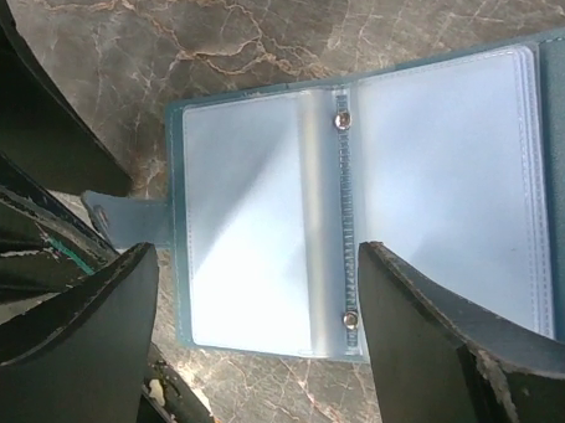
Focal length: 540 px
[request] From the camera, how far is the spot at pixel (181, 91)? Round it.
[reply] 23 cm.
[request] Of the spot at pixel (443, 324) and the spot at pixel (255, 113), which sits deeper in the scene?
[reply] The spot at pixel (255, 113).
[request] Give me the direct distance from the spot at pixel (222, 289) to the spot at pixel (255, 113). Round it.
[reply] 7 cm.
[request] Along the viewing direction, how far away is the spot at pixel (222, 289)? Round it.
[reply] 21 cm.
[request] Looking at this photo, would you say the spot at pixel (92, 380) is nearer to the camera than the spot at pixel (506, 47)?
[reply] Yes.
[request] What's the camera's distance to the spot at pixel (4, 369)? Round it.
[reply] 6 cm.
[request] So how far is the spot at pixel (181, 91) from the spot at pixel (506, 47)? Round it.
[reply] 13 cm.
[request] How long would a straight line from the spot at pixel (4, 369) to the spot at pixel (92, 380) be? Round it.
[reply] 3 cm.
